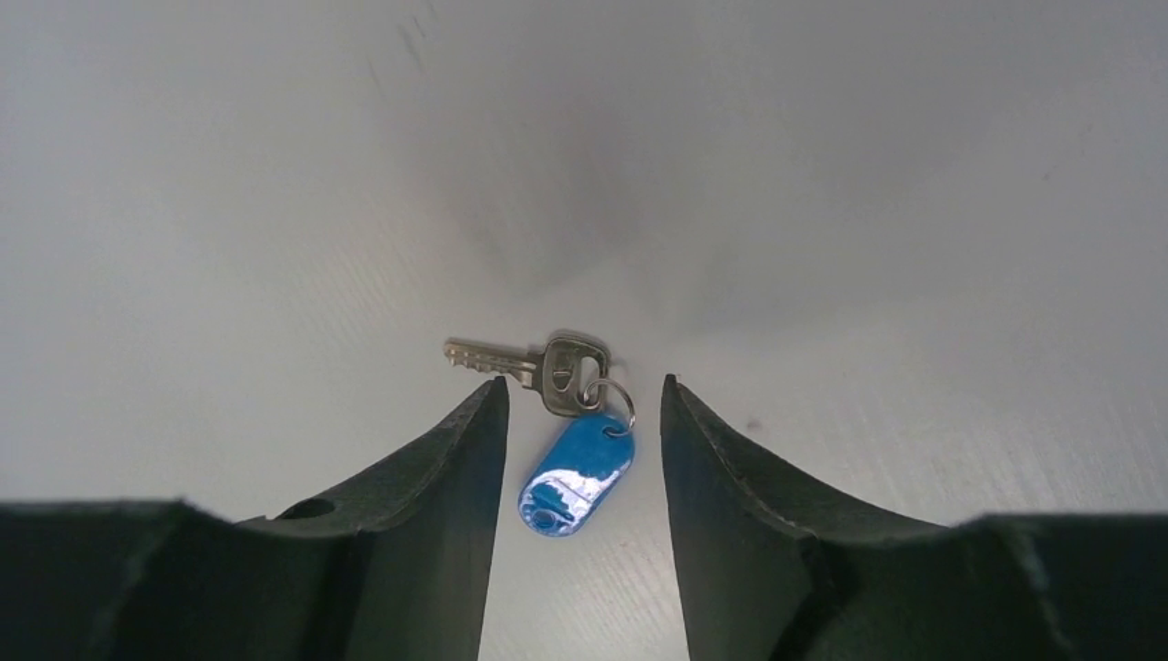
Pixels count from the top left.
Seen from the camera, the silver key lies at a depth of 7.2 inches.
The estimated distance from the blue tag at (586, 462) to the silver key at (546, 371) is 1.2 inches.
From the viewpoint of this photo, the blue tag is 7.1 inches away.
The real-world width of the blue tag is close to 0.9 inches.
